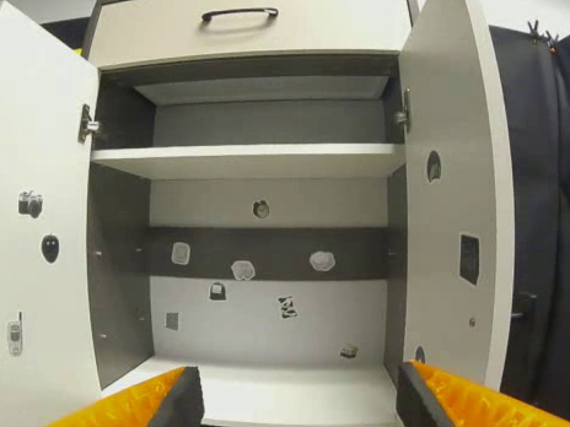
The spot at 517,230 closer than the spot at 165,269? no
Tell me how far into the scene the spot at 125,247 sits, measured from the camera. Depth: 8.9 in.
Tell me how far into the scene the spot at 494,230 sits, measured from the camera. The camera is 3.0 in from the spot at 494,230.
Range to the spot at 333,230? The camera is 9.9 in from the spot at 333,230.
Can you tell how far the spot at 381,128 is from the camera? About 9.9 in.
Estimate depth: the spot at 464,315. Roughly 3.6 in from the viewpoint.
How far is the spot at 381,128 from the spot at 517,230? Around 7.5 in, point to point.
